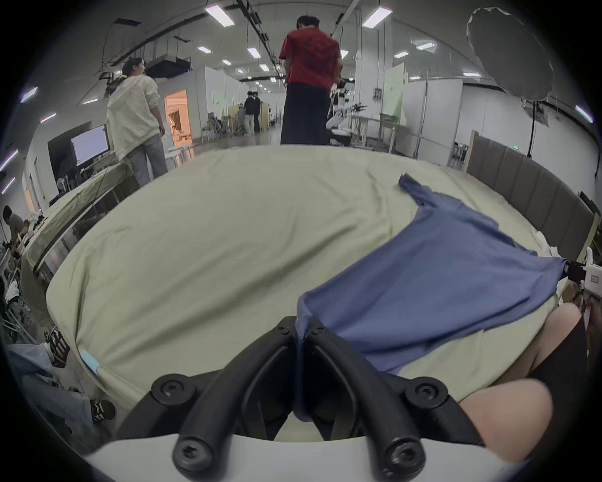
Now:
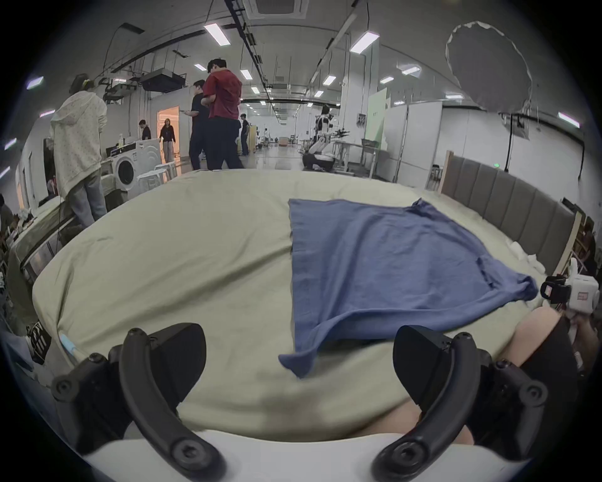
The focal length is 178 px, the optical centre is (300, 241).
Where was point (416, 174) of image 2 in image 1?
[437, 152]
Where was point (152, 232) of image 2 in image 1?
[179, 219]
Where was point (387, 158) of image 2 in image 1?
[407, 134]
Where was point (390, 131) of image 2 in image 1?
[409, 106]
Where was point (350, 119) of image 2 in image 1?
[365, 94]
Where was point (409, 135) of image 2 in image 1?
[429, 111]
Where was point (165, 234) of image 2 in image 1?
[194, 220]
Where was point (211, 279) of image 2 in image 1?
[264, 270]
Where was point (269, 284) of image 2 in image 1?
[331, 273]
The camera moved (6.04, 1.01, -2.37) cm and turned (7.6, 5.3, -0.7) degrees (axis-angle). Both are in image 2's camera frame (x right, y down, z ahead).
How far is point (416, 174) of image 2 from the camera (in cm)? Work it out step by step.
Match in image 1: (437, 152)
Lens distortion: too large to triangulate
Depth by eye ≈ 263.2 cm
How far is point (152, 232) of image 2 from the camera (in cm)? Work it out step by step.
Match in image 1: (179, 219)
Lens distortion: too large to triangulate
Depth by eye ≈ 31.8 cm
